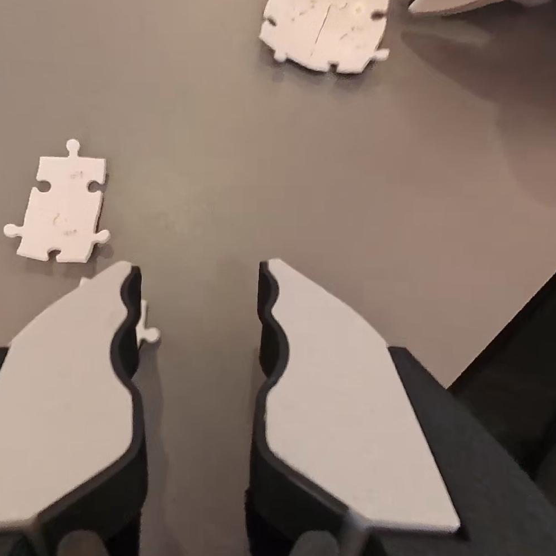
What's the distance from my viewpoint to pixel column 495, row 128? -> 0.226 m
Depth to pixel column 279, row 407, please. -> 0.079 m
What distance separates pixel column 328, row 250 from the camera? -> 0.195 m
Distance of pixel column 328, row 478 from camera < 0.092 m? Yes or no? -> yes
